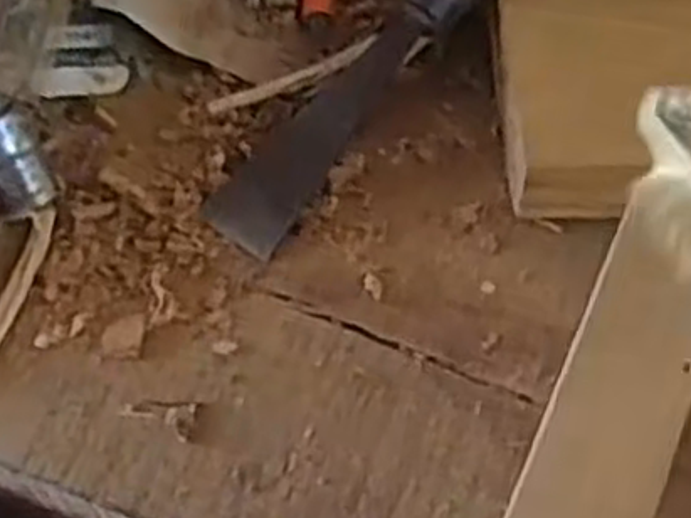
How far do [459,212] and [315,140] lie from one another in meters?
0.07

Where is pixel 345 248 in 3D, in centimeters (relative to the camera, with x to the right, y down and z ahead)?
(0.0, -0.4, 44.3)

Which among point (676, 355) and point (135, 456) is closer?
point (676, 355)

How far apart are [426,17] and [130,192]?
14.0cm

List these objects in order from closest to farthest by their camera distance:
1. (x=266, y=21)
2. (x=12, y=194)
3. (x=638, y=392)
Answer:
(x=638, y=392) < (x=12, y=194) < (x=266, y=21)

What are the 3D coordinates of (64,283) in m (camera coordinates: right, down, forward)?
(-0.106, 0.009, 0.434)

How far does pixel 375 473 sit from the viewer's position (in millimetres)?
393

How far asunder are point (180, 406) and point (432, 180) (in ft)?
0.45

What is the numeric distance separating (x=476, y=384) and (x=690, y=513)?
0.09 metres

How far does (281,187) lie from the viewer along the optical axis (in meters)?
0.46

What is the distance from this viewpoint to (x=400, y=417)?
1.327ft

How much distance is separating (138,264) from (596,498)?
21.6 cm

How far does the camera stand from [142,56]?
49.4 cm

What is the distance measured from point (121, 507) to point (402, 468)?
0.319 ft

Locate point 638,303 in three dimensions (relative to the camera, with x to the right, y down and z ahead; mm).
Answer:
(84, 13, 316)

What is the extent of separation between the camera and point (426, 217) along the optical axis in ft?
1.48

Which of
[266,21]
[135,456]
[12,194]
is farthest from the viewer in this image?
[266,21]

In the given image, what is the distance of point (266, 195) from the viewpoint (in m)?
0.45

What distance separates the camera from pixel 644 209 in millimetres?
329

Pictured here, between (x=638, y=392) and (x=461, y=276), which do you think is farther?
(x=461, y=276)

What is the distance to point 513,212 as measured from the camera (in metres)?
0.45

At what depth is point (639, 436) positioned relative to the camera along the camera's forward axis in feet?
0.98

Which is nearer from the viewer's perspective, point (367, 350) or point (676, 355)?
point (676, 355)
